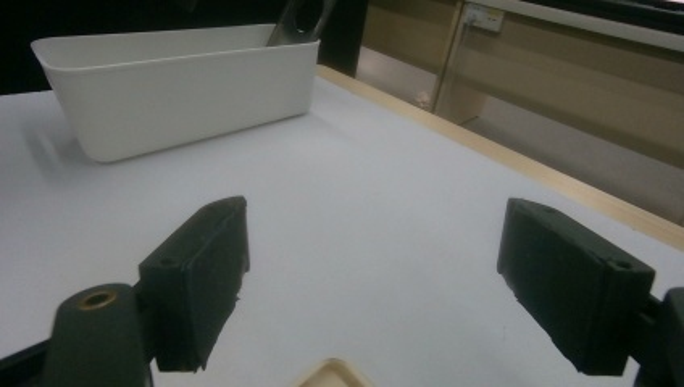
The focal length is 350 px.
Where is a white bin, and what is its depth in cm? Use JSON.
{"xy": [157, 91], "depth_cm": 32.7}
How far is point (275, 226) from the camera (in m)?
0.294
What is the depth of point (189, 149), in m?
0.374
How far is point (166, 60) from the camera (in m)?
0.319
